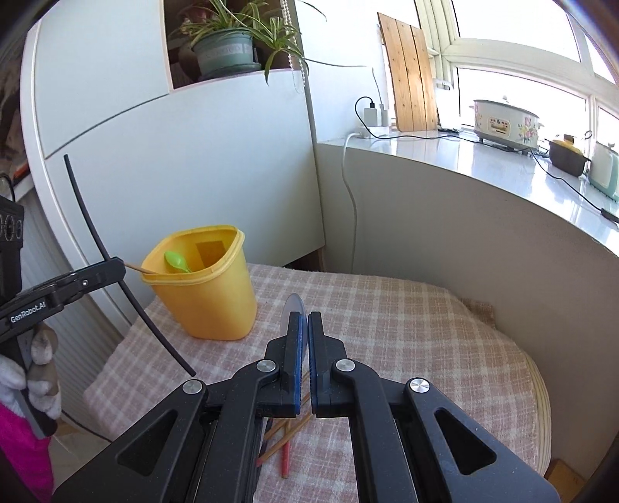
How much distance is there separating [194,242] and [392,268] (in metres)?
0.40

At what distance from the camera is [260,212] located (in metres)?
0.57

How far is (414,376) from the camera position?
0.812 feet

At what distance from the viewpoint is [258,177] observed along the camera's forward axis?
527mm

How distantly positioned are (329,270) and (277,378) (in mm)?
712

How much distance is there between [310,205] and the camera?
645 mm

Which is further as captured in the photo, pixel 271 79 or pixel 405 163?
pixel 271 79

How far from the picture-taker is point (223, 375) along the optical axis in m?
0.28

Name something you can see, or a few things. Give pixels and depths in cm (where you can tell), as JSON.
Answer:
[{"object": "bench", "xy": [426, 329], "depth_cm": 30.0}, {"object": "see-through plastic spoon", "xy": [291, 309]}]

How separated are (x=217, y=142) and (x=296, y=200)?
0.26 metres

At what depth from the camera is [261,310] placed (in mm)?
374

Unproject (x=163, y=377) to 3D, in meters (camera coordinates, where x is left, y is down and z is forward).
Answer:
(0.215, 0.182, 0.276)

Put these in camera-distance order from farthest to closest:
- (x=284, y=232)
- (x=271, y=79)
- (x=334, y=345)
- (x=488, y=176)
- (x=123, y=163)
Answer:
(x=284, y=232) → (x=271, y=79) → (x=123, y=163) → (x=488, y=176) → (x=334, y=345)

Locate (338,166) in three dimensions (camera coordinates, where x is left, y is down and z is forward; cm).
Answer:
(-7.5, -20.8, 52.3)

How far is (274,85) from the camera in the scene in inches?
17.12

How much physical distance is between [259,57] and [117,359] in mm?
757

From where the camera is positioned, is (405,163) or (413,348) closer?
(413,348)

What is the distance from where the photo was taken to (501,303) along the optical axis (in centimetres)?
29.0
